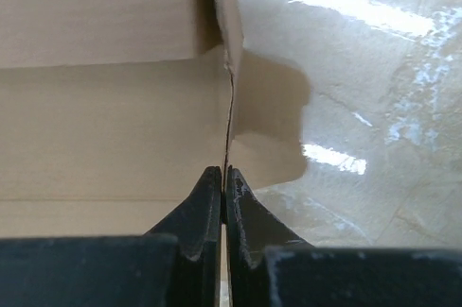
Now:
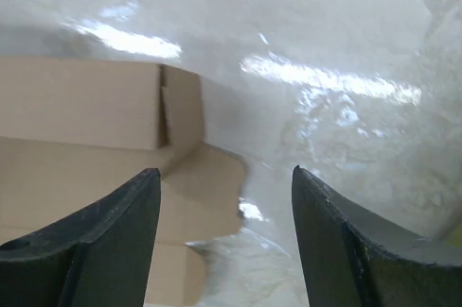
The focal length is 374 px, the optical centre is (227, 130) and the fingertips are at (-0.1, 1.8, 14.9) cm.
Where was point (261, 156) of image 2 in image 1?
[357, 104]
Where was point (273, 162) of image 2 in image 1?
[371, 114]
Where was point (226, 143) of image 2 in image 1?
[314, 79]
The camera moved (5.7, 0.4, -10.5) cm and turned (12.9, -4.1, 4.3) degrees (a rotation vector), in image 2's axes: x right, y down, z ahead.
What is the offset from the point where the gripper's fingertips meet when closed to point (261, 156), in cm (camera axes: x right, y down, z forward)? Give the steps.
In image 1: (357, 104)
Lens distortion: small
With the camera's turn undone = (357, 104) rotated by (-12.9, 4.1, -4.3) degrees = (390, 178)
Disparity in x = 390 - 261 = 129 px
Pixels from centre = 390 - 227 = 163 px
Depth = (focal length * move right - pixels from centre * move ahead) / disparity = (374 * 5.7 - 163 * (-10.5)) / 129 = (2131.8 - (-1711.5)) / 129 = 3843.3 / 129 = 29.8 cm
Right of the camera = (x - centre x) * depth / focal length = (261 - 227) * 29.8 / 374 = 2.7 cm
Down from the camera = (y - centre y) * depth / focal length = (156 - 130) * 29.8 / 374 = 2.1 cm
Offset = (right, down, depth) - fingertips = (2.7, 2.1, 29.8) - (-0.1, 1.8, 14.9) = (2.8, 0.3, 14.9) cm
Is that point where the fingertips would close? no
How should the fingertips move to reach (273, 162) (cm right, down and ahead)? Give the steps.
In image 1: (371, 114)
Lens distortion: small
With the camera's turn undone = (371, 114) rotated by (-12.9, 4.1, -4.3) degrees = (406, 187)
Disparity in x = 406 - 273 = 133 px
Pixels from centre = 406 - 227 = 179 px
Depth = (focal length * move right - pixels from centre * move ahead) / disparity = (374 * 5.7 - 179 * (-10.5)) / 133 = (2131.8 - (-1879.5)) / 133 = 4011.3 / 133 = 30.2 cm
Right of the camera = (x - centre x) * depth / focal length = (273 - 227) * 30.2 / 374 = 3.7 cm
Down from the camera = (y - centre y) * depth / focal length = (162 - 130) * 30.2 / 374 = 2.6 cm
Offset = (right, down, depth) - fingertips = (3.7, 2.6, 30.2) - (-0.1, 1.8, 14.9) = (3.8, 0.8, 15.3) cm
Is that point where the fingertips would close? no
